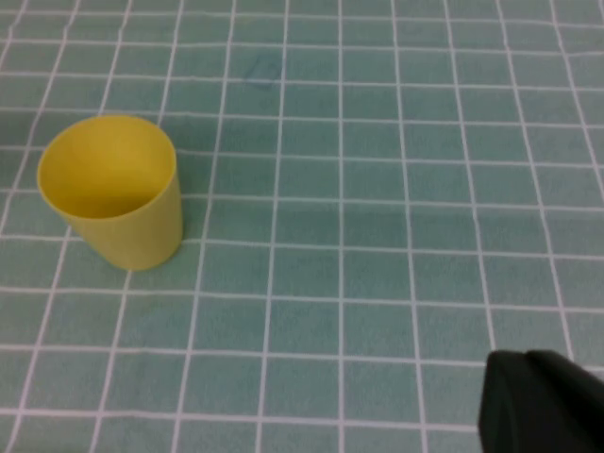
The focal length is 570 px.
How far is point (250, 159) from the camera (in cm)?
44.5
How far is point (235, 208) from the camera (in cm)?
42.2
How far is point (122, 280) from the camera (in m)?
0.390
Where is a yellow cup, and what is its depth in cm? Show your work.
Position in the image: (116, 193)
Opposite edges: (66, 128), (180, 242)
Apparent size = sqrt((180 - 66)^2 + (242 - 128)^2) = 161 px
Real size: about 10.3 cm
Depth = focal length * real size / apparent size = 570 * 10.3 / 161 = 36.5 cm
